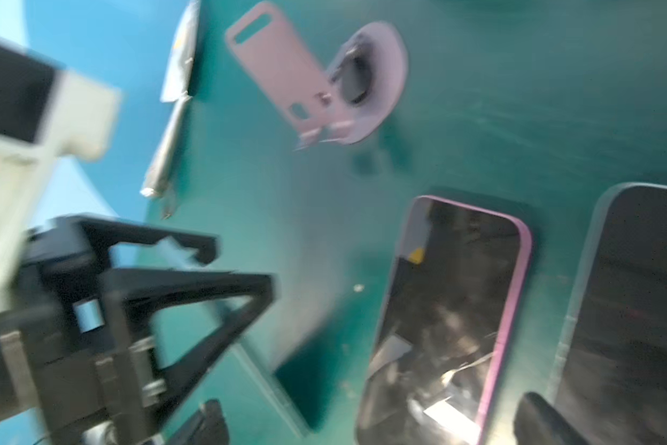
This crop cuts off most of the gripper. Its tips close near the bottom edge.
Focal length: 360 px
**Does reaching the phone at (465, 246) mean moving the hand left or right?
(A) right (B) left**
A

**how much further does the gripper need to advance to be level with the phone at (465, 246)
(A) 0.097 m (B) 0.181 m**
A

